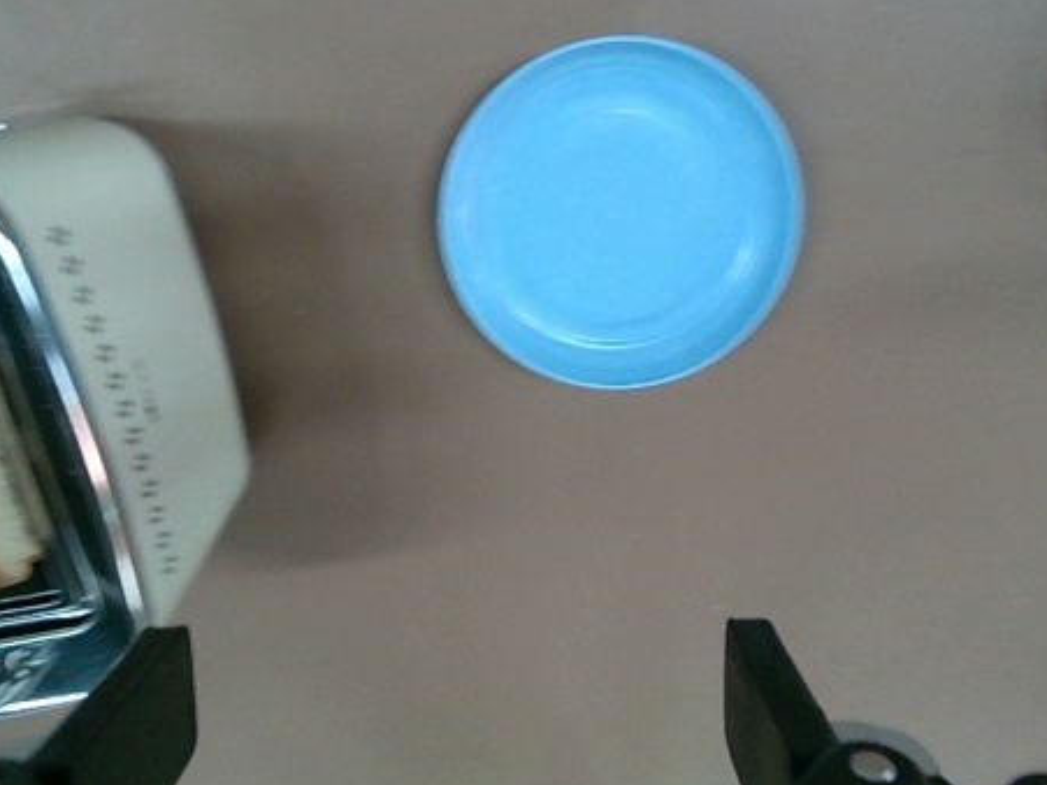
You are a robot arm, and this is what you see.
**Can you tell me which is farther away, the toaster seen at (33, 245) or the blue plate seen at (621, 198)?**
the blue plate

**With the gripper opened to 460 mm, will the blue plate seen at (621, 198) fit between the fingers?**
yes

